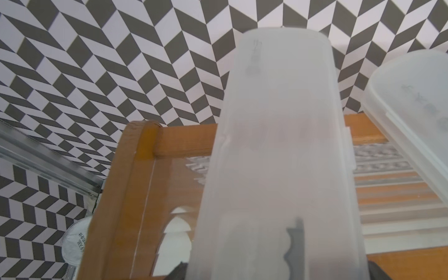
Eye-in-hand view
Input: What's the camera's distance to the spot at (145, 8)?
A: 12.5 inches
B: 8.3 inches
C: 3.7 inches
D: 5.6 inches
Output: B: 8.3 inches
Input: What is the depth value of the spot at (97, 219)?
A: 4.2 inches
B: 8.4 inches
Output: A: 4.2 inches
Input: Estimate the true distance between the spot at (167, 137) and the spot at (169, 14).
A: 2.8 inches
B: 5.0 inches
C: 9.2 inches
D: 1.5 inches
Output: B: 5.0 inches
Input: Would you say the spot at (57, 23) or the spot at (102, 222) is farther from the camera?
A: the spot at (102, 222)
B: the spot at (57, 23)
Output: B: the spot at (57, 23)
Input: Estimate the distance from the camera to the spot at (167, 137).
A: 10.6 inches
B: 5.7 inches
Output: B: 5.7 inches
